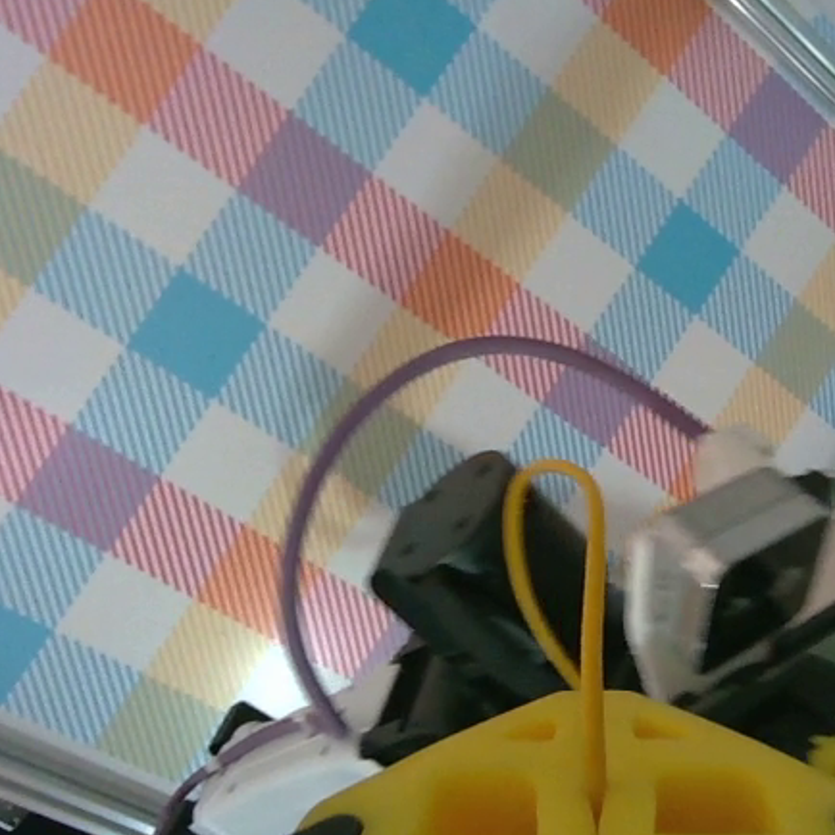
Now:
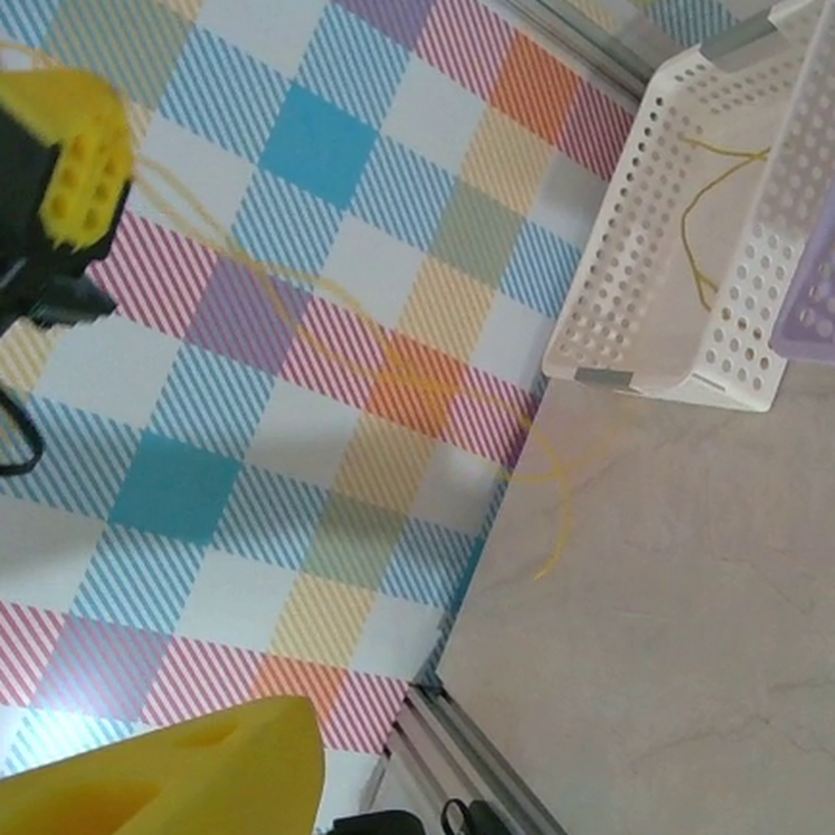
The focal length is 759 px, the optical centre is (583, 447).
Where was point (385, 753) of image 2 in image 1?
hidden
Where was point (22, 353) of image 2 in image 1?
[424, 391]
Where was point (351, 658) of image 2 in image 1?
hidden
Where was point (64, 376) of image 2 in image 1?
[447, 415]
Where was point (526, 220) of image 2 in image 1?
out of view
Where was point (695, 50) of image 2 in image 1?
out of view
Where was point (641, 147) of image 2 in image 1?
out of view
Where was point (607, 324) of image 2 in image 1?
out of view
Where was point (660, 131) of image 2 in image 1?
out of view
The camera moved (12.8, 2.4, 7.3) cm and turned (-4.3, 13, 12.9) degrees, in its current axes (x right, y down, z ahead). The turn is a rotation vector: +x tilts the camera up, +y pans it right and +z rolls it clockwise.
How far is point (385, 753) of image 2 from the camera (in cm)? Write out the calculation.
Match in image 1: hidden, so can't triangulate
Depth by eye ≈ 82.6 cm
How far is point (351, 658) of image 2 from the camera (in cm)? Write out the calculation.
Match in image 1: hidden, so can't triangulate
Depth by eye ≈ 79.7 cm
